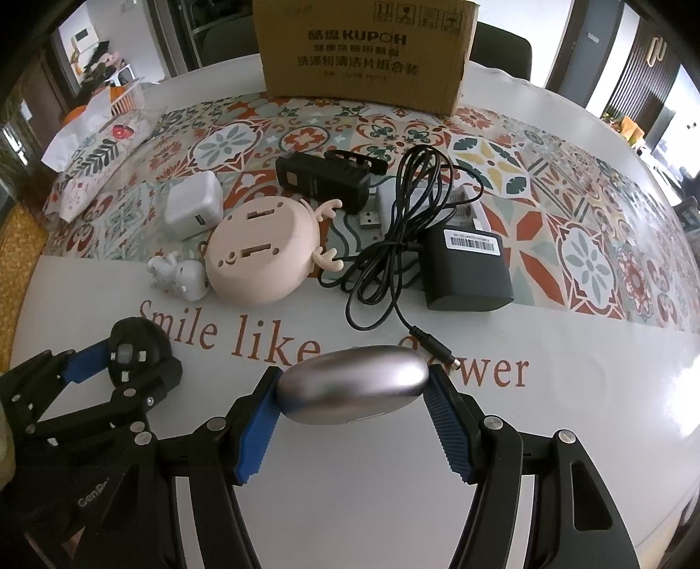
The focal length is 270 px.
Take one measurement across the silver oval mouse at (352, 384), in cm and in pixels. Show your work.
Real size ~ 2.8 cm
Edges: (344, 349), (360, 418)
Apparent size = sqrt((360 - 344)**2 + (418 - 349)**2) = 71 px
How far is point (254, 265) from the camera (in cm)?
12.8
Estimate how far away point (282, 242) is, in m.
0.131
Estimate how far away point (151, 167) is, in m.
0.227
